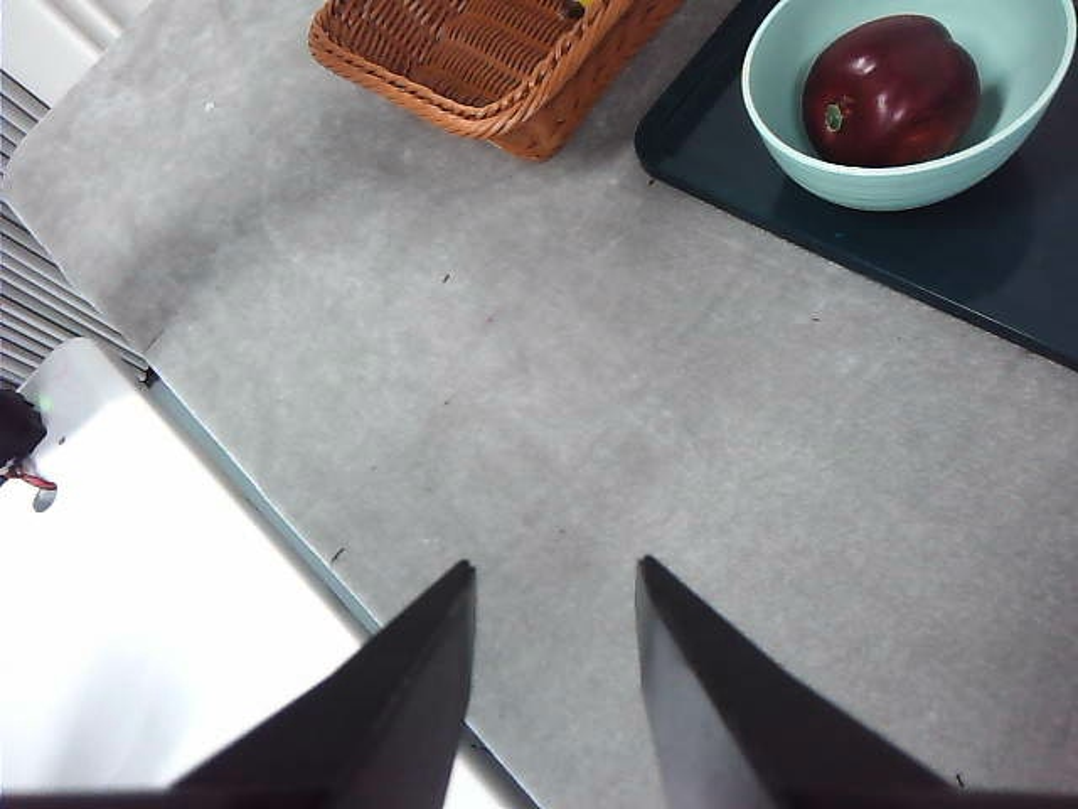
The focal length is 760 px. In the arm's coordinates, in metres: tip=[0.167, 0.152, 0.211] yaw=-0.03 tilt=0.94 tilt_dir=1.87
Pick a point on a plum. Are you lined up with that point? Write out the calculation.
Plum: at (888, 88)
Going straight down, the gripper lands at: (757, 718)
Error right in the picture ~ 0.086 m
Error up in the picture ~ 0.221 m
Picture right, in the arm's axes = (cos(yaw), sin(yaw)) = (cos(-0.03), sin(-0.03)) = (1.000, -0.030)
Picture up, in the arm's axes = (-sin(yaw), cos(yaw)) = (0.030, 1.000)
Move = error right * picture right + error up * picture up = 0.086 * (1.000, -0.030) + 0.221 * (0.030, 1.000) = (0.093, 0.218) m
New position = tip + move = (0.167, 0.152) + (0.093, 0.218) = (0.260, 0.370) m
Length of the move = sqrt(0.093**2 + 0.218**2) = 0.237 m
Lined up (within 0.02 m)? 0.237 >= 0.02, so no
